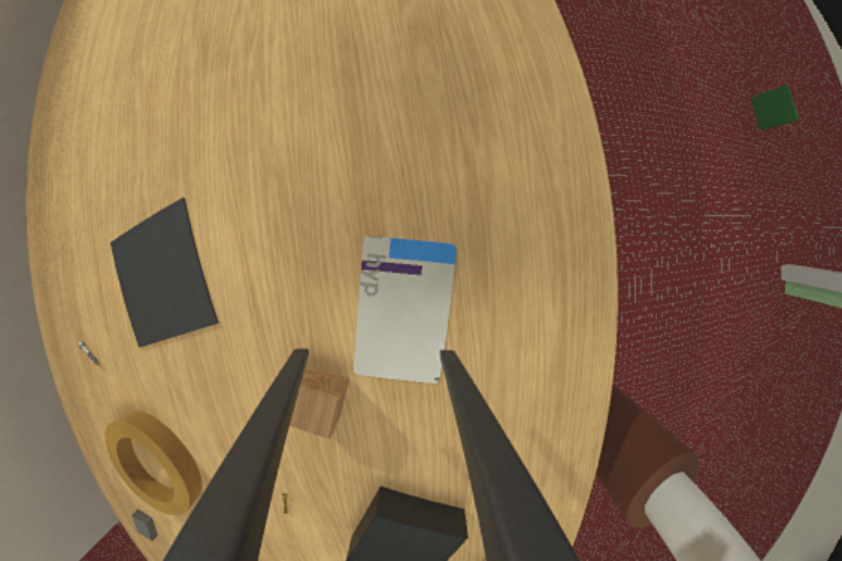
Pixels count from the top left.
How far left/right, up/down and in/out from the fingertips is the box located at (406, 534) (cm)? right by 2.3 centimeters, down by 14.3 centimeters, back by 2.3 centimeters
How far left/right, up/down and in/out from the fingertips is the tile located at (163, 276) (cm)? left by 15.7 centimeters, up by 1.2 centimeters, forward by 7.1 centimeters
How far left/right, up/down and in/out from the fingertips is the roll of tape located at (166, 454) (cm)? left by 17.4 centimeters, down by 12.5 centimeters, forward by 1.5 centimeters
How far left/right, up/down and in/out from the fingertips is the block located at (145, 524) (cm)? left by 27.7 centimeters, down by 27.5 centimeters, back by 0.3 centimeters
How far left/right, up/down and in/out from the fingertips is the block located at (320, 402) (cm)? left by 3.0 centimeters, down by 4.2 centimeters, forward by 1.2 centimeters
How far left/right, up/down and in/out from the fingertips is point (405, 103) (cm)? right by 1.8 centimeters, up by 11.9 centimeters, forward by 8.0 centimeters
